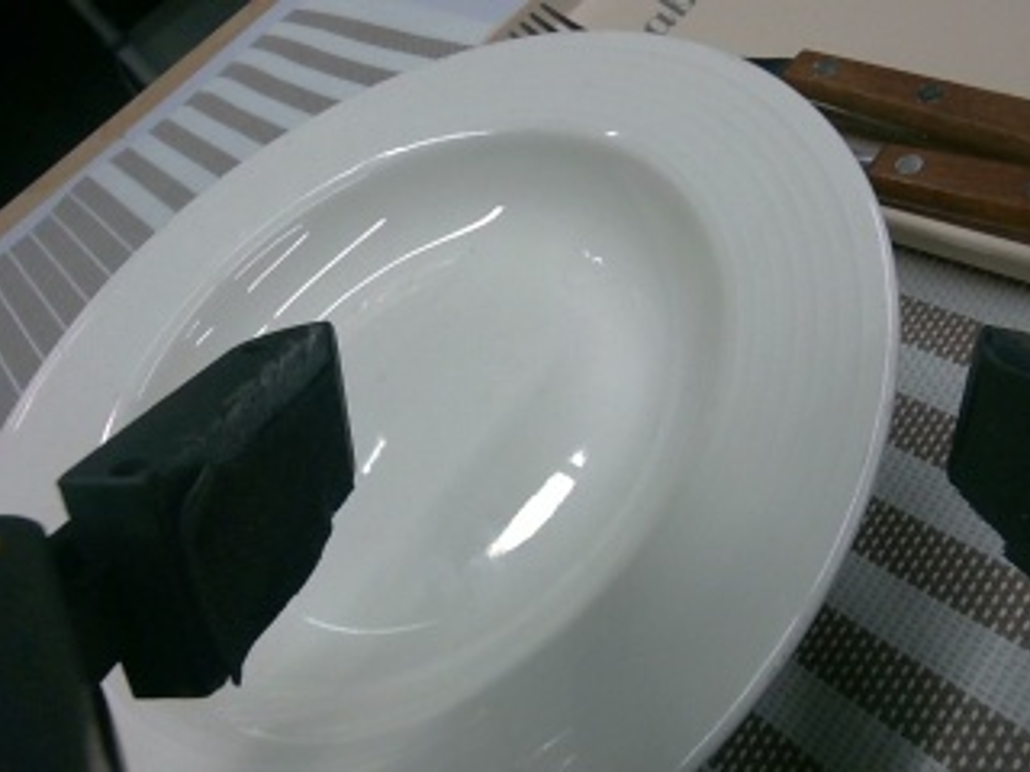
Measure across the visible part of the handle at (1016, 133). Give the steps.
True size ≈ 1.3 cm
Edges: (1011, 158), (1023, 101)
Apparent size = √((1023 − 1011)² + (158 − 101)²) = 58 px
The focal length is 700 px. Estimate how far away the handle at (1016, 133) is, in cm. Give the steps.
Depth = focal length × true size / apparent size = 700 × 1.3 / 58 = 15.7 cm
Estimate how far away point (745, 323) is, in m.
0.129
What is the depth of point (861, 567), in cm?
12.6
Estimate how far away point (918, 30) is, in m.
0.195
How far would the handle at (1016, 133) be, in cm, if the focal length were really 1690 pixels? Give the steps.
Depth = focal length × true size / apparent size = 1690 × 1.3 / 58 = 37.9 cm
